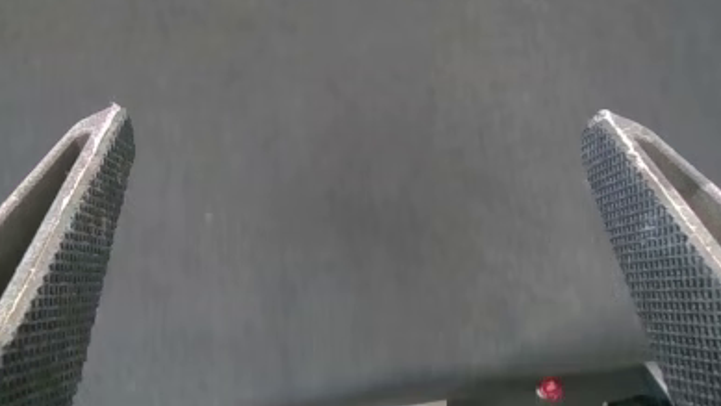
What depth does the camera see the point at 256,215 at? (in meters) Leave out the unit. Answer: 0.354
Report the depth value at the point at 334,52. (in meters) Leave out the unit. Answer: 0.396
In this picture, how far from the camera is the point at 553,245? (in meters) Leave out the unit. Answer: 0.364
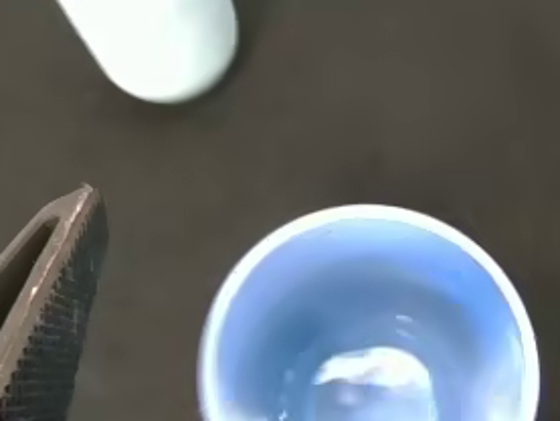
What depth does the camera see the point at 324,37 at? (in meters) Leave out the unit. Answer: 0.314
Report the depth value at the point at 193,29. (in meters) Leave out the unit. Answer: 0.274
In this picture, how far from the camera is the blue cup @ 368,375? (in meters) Leave out the unit. Answer: 0.235
